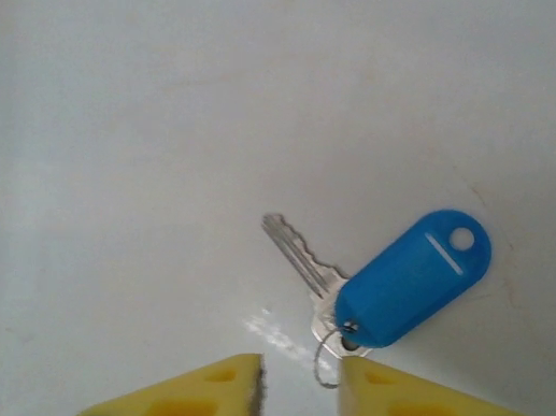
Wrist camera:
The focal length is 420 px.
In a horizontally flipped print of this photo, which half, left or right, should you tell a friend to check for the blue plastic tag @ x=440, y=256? left
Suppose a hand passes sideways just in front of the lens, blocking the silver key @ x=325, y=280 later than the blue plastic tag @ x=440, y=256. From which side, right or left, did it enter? right
